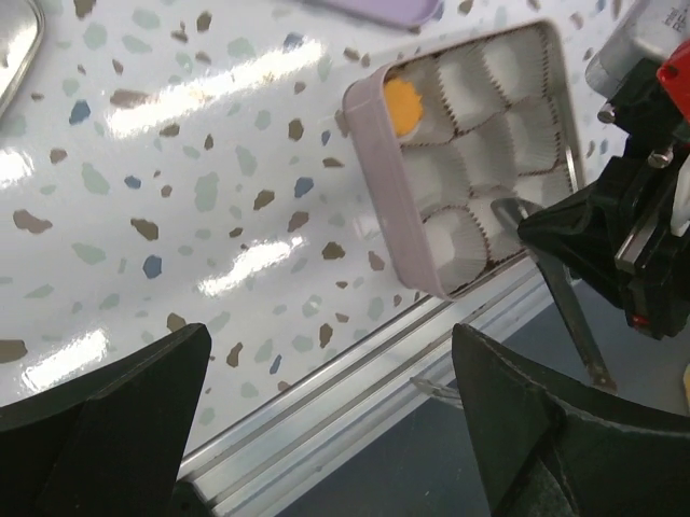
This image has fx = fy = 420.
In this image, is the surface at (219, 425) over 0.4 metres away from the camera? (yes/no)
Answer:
No
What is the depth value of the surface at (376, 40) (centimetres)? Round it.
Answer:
Roughly 33 centimetres
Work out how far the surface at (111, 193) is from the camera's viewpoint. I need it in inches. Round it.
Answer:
Roughly 10 inches
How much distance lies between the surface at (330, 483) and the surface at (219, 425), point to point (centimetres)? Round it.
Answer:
Roughly 11 centimetres
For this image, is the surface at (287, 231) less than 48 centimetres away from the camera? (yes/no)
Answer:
Yes
